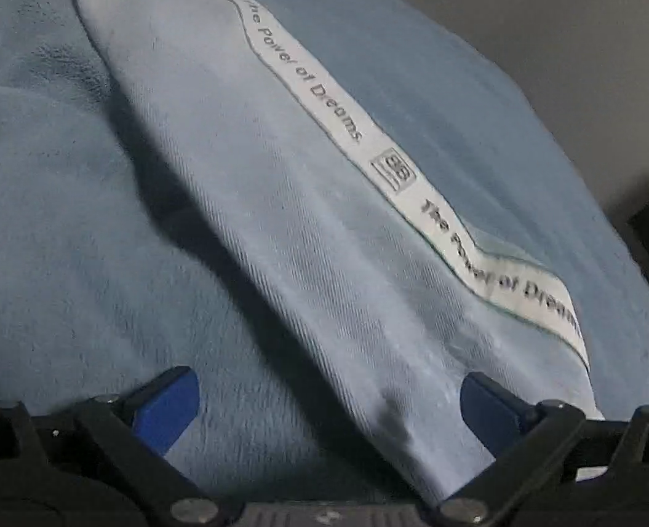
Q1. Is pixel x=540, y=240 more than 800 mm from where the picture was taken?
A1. No

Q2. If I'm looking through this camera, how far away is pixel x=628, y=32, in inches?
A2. About 54.3 in

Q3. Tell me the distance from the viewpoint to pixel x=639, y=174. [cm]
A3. About 141.2 cm

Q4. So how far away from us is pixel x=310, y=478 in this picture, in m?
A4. About 0.141 m

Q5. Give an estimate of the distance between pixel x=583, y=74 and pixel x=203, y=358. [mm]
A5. About 1941 mm

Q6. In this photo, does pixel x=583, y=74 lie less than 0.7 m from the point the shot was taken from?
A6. No

